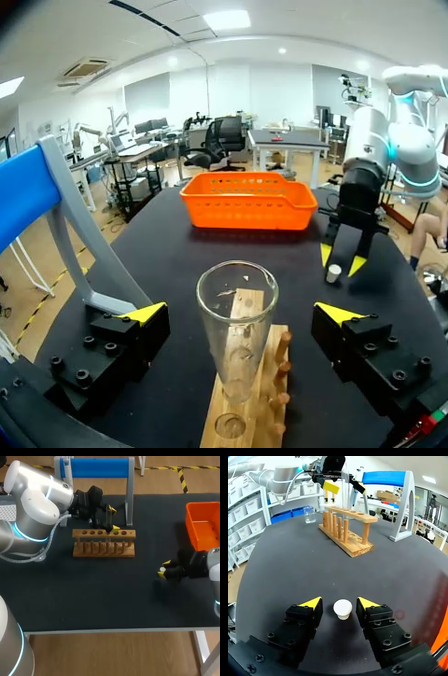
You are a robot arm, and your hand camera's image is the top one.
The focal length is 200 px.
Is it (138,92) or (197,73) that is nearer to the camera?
(197,73)

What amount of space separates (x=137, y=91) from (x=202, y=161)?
4.692 meters

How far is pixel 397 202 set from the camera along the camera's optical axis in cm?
210.8

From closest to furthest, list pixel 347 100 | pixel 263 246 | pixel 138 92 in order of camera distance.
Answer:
pixel 263 246, pixel 347 100, pixel 138 92

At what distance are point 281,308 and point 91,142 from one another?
5.408 metres

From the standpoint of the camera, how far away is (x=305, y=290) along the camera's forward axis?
0.284 m

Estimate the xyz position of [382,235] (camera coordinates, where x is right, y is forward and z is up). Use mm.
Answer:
(395, 378, -24)

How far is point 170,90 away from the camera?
4.391 meters

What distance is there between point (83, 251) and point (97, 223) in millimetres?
578

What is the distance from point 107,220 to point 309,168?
133.88 inches

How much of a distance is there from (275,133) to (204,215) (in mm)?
2038

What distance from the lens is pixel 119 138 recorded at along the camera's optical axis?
1.833 metres

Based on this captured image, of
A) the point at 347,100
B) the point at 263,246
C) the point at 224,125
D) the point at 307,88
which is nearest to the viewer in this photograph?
the point at 263,246

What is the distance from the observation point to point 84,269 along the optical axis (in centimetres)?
147.1

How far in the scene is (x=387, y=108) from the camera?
10.752ft

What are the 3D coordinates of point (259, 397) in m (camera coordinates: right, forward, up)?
(0.034, 0.148, -0.184)

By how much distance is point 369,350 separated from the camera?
0.178 ft

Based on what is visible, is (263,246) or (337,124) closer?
(263,246)

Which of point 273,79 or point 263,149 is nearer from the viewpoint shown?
point 263,149

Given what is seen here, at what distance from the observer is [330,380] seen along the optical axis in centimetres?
15.4

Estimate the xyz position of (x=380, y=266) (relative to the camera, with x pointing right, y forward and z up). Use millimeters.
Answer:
(310, 298, -82)

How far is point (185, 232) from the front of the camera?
17.74 inches

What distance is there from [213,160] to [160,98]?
402.0 centimetres
